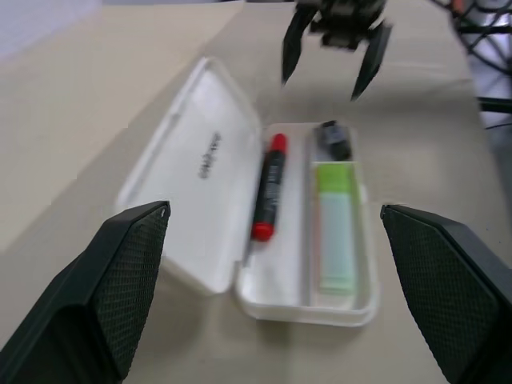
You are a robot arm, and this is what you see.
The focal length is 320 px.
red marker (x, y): (270,188)
